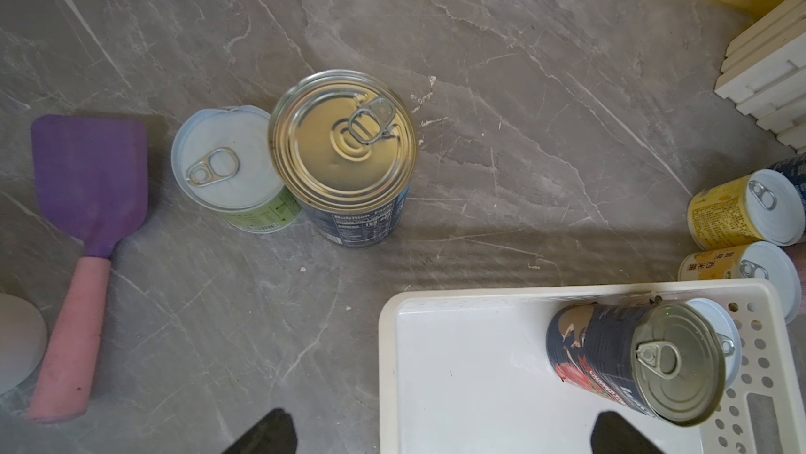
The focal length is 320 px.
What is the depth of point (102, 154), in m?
0.24
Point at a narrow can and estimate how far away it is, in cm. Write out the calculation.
Position in the image: (343, 133)
Edges: (294, 194), (408, 111)
Apparent size = √((408 - 294)² + (194 - 111)²) = 141 px
Actual size ≈ 8.4 cm
Distance from the camera = focal length × actual size / apparent size = 320 × 8.4 / 141 = 19.1 cm
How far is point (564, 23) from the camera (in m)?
0.38
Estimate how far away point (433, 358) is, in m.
0.28
